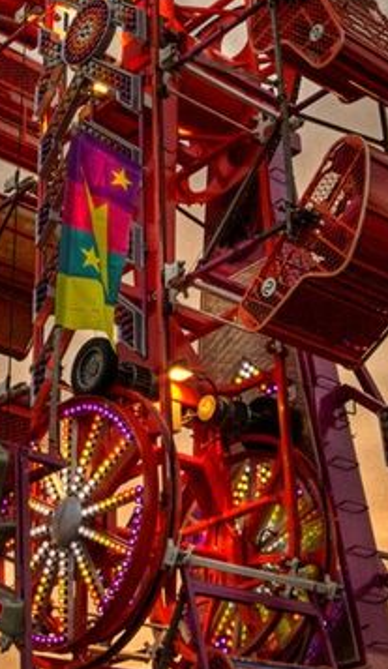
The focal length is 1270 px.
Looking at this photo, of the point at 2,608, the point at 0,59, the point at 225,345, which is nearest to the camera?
the point at 2,608

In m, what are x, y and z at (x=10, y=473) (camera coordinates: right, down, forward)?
(-2.72, 2.03, 19.24)

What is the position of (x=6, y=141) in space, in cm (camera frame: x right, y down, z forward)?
(-448, -458, 3002)

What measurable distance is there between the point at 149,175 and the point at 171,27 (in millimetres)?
3504

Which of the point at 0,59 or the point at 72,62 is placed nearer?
the point at 72,62

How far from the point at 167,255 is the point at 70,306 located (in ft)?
13.2

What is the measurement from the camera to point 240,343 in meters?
24.3

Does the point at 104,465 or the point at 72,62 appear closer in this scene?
the point at 104,465

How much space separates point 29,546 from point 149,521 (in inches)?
69.5

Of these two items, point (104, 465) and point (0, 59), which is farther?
point (0, 59)

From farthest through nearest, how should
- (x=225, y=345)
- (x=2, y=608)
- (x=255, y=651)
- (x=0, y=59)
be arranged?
(x=0, y=59) → (x=225, y=345) → (x=255, y=651) → (x=2, y=608)

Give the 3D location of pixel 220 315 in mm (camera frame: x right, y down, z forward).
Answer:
(475, -344, 23193)

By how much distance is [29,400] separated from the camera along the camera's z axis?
26099 millimetres

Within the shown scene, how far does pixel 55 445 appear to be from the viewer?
20401 millimetres

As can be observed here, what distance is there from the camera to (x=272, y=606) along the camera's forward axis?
19.2 meters

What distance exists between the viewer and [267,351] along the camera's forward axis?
23.3m

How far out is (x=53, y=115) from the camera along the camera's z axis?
1014 inches

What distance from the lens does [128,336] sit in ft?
69.6

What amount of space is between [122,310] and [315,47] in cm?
549

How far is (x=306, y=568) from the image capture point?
20435 millimetres

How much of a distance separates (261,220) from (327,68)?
4.25 meters

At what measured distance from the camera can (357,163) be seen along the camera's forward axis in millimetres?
19720

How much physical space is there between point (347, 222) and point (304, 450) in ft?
14.1
